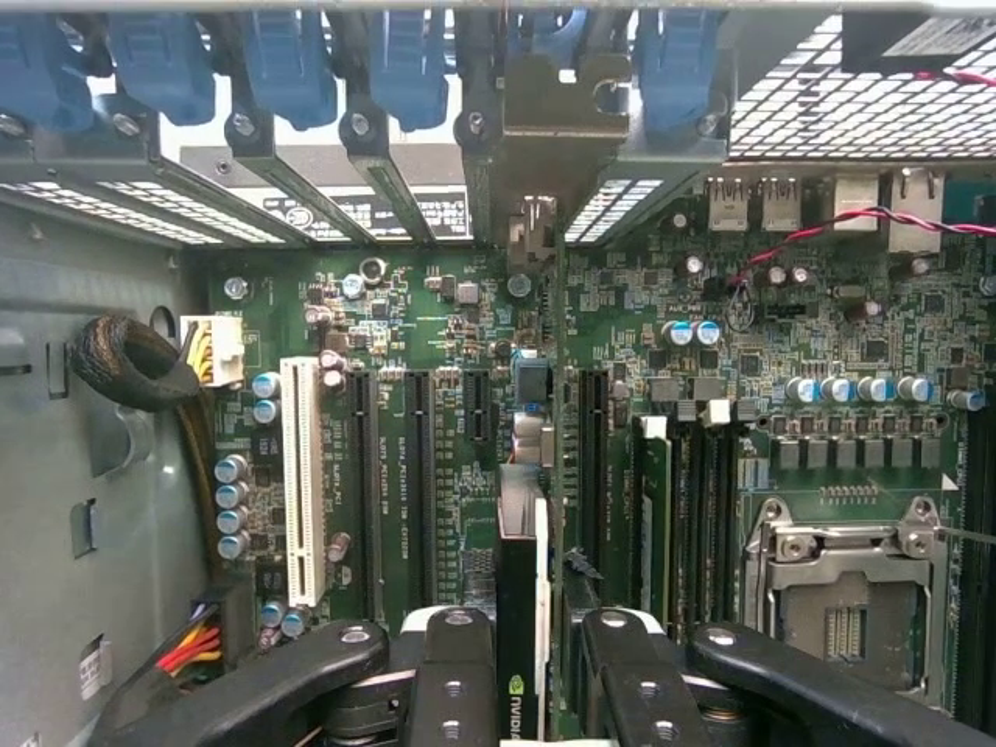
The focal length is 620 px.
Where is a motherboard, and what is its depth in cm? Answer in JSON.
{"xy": [755, 434], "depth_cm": 22.3}
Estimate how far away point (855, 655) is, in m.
0.23
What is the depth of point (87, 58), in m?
0.10
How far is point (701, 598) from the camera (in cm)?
22.4
